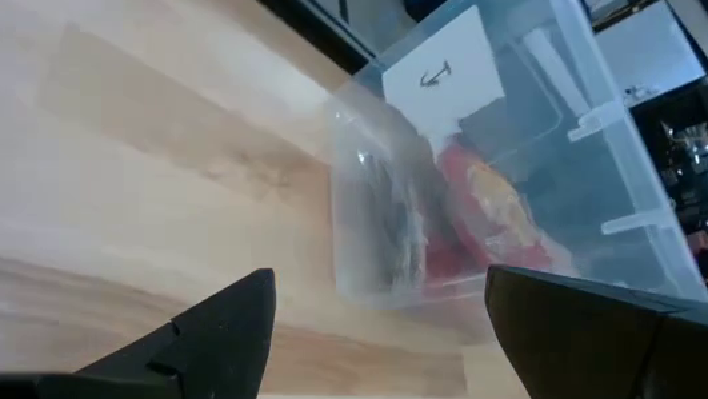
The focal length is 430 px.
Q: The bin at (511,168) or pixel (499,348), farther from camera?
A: pixel (499,348)
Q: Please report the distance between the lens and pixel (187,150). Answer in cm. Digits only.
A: 19.2
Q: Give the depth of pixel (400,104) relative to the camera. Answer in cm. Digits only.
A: 24.8
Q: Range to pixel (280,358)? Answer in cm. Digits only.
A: 18.9
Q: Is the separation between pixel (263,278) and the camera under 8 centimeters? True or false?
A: false
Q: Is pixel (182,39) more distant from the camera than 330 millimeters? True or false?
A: false
